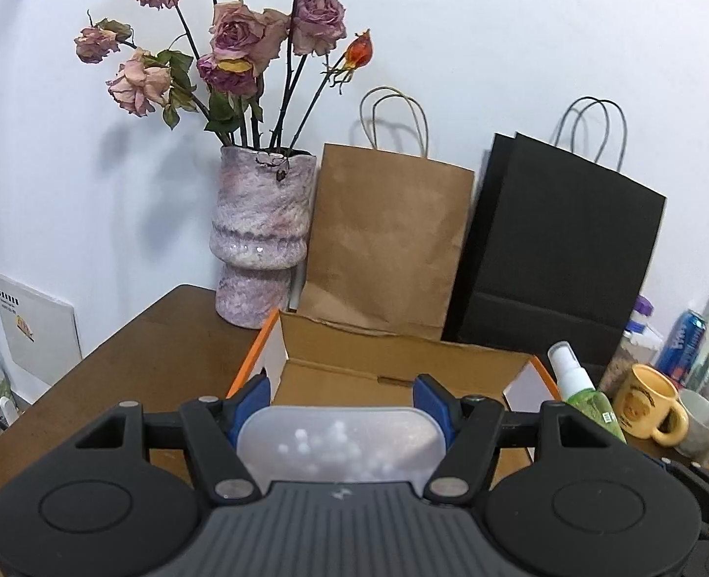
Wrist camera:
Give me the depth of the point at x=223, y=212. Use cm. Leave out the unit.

43

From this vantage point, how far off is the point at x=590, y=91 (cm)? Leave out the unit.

41

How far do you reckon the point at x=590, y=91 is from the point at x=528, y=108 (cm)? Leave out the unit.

12

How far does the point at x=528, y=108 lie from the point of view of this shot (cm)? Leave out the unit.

44

